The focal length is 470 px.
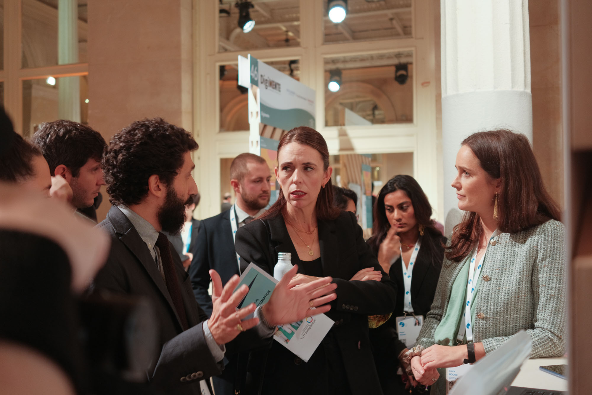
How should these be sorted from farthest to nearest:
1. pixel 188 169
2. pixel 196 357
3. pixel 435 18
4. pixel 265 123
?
pixel 435 18
pixel 265 123
pixel 188 169
pixel 196 357

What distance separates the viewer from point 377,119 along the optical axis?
642 cm

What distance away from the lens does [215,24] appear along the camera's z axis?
6754mm

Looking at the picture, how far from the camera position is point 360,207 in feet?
20.2

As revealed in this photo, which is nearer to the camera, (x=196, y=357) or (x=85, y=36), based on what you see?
(x=196, y=357)

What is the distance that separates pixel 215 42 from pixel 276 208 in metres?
5.38

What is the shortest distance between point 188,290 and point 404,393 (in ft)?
4.16

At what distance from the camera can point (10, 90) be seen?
7656mm

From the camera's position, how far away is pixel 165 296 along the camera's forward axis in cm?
143

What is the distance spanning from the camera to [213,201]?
22.1ft

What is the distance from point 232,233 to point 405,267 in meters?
1.17

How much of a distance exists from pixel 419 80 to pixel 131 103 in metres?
3.96

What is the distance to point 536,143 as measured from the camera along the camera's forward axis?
15.7ft

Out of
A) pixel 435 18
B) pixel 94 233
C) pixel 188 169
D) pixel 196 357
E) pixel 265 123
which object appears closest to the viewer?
pixel 94 233

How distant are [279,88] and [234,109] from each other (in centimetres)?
287

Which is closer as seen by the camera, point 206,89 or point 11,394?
point 11,394

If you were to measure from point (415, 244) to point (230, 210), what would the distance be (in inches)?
51.2

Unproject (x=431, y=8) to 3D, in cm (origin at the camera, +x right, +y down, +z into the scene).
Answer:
(175, -244, 602)

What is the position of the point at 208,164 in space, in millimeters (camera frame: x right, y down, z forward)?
(-1275, -476, 6805)

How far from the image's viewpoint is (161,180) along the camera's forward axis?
62.2 inches

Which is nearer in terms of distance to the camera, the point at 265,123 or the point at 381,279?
the point at 381,279

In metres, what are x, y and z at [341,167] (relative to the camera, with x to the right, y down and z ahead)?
(0.62, -0.41, 6.41)

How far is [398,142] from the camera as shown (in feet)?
20.7
